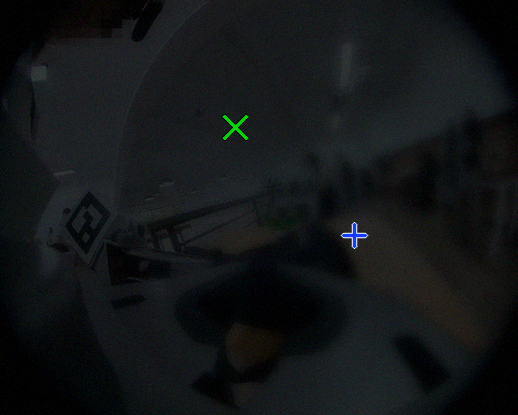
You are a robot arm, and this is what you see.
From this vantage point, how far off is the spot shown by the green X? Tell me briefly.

Its depth is about 3.723 meters.

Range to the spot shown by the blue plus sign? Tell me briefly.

It's 0.445 meters away.

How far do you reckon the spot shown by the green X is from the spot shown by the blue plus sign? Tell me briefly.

They're about 4.484 meters apart.

